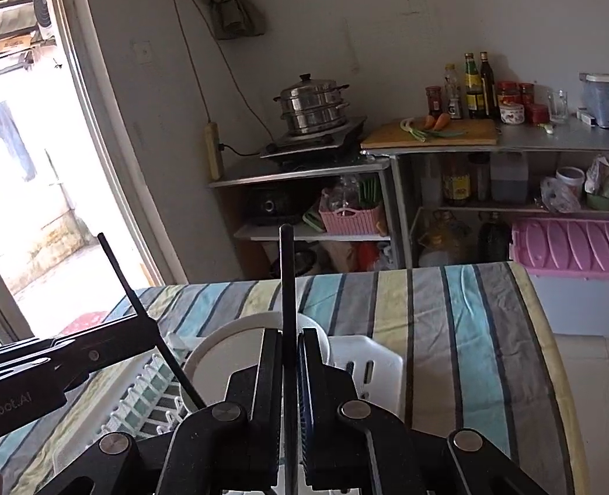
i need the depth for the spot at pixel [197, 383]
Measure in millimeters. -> 330 millimeters
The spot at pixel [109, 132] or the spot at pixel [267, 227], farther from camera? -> The spot at pixel [267, 227]
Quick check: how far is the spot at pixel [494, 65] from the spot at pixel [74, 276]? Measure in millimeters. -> 3481 millimeters
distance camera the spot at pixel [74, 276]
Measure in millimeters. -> 2834 millimeters
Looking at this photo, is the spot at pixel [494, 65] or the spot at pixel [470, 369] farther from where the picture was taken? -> The spot at pixel [494, 65]
